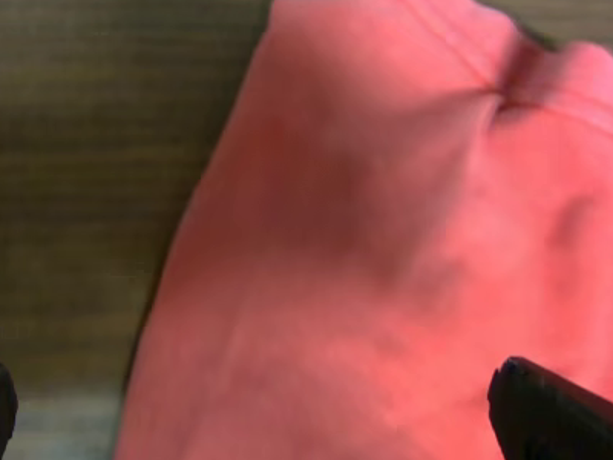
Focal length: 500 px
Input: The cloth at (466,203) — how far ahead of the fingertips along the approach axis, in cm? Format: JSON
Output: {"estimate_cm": 7.8}
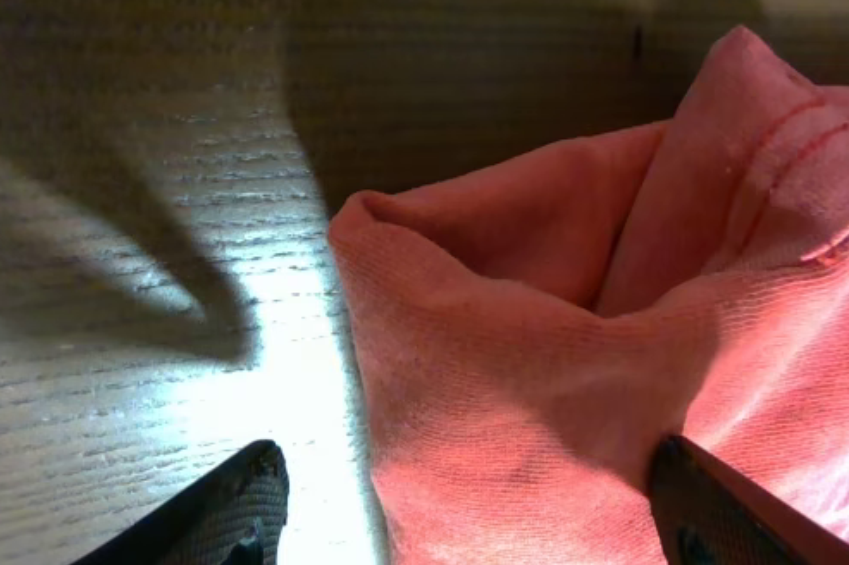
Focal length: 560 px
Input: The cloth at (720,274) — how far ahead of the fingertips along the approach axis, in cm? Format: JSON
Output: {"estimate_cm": 0.9}
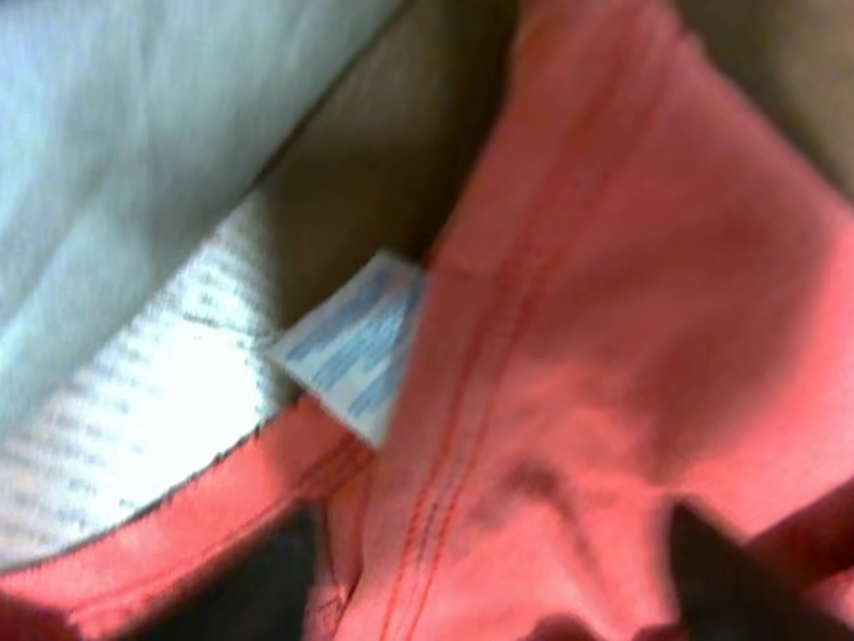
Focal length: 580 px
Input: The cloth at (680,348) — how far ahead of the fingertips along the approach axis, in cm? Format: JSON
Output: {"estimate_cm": 2.7}
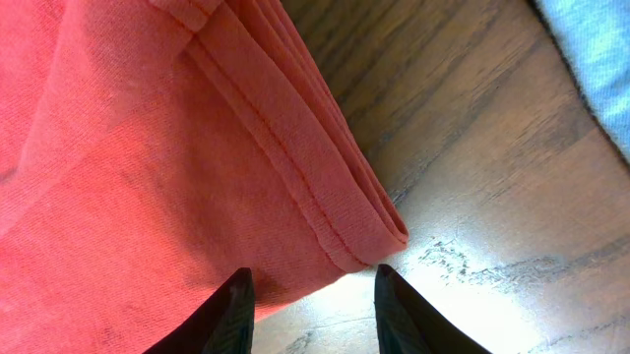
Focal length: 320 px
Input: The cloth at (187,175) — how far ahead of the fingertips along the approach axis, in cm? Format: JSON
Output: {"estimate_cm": 2.1}
